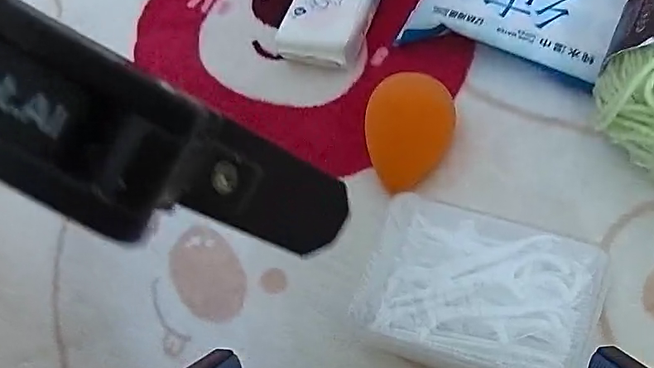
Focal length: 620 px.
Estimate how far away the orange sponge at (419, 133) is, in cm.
27.3
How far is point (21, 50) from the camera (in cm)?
6.9
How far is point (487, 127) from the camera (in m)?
0.287
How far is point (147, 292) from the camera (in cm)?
27.1
